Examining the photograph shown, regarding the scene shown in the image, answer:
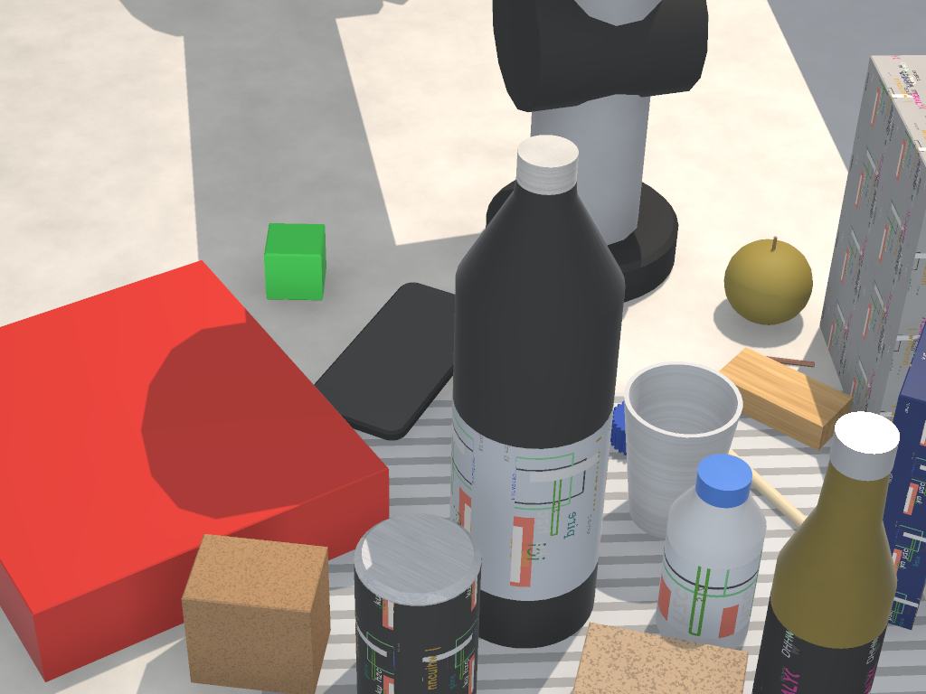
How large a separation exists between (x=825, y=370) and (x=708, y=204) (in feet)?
0.704

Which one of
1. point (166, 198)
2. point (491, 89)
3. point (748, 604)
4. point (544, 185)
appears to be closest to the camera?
point (544, 185)

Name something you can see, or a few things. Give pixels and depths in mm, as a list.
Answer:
- bottle (835, 574): 844 mm
- block (787, 398): 1162 mm

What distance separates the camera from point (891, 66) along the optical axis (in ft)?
3.647

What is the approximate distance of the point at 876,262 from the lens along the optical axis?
1119 mm

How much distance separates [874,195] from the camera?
1.119 meters

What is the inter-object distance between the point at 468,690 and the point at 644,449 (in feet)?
0.625

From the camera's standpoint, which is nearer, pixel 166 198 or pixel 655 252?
pixel 655 252

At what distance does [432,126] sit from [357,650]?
2.090 ft

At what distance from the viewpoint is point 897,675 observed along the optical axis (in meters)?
1.002

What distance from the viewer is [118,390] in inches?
43.24

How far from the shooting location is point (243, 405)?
1.090 m

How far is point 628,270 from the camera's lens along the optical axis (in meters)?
1.255

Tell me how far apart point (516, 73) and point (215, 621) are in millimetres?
456

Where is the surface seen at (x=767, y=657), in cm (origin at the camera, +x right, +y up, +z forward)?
(15.7, -16.0, 90.0)

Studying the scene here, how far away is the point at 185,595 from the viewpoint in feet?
3.098

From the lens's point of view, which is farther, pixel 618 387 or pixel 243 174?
pixel 243 174

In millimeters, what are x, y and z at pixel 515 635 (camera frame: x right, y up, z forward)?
(30, -167, 1006)
